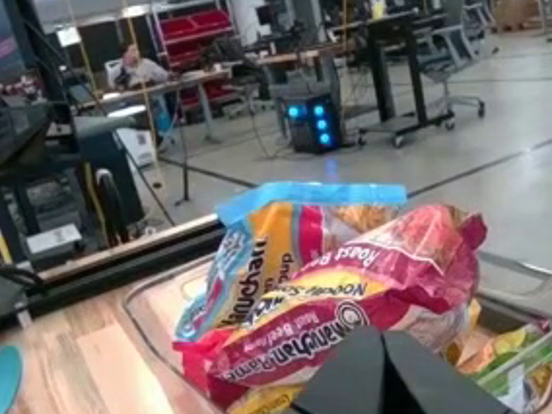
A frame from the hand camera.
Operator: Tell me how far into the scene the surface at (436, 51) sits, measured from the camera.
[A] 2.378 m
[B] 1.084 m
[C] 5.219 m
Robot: [C]
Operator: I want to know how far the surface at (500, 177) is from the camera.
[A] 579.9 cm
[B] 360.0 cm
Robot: [B]
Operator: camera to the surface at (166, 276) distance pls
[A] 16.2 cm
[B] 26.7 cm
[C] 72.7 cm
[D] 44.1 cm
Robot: [C]
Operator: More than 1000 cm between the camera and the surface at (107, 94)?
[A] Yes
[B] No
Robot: [B]
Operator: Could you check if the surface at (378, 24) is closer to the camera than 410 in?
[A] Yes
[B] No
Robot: [A]
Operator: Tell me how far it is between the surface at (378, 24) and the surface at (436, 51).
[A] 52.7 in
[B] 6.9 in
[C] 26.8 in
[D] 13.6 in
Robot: [C]
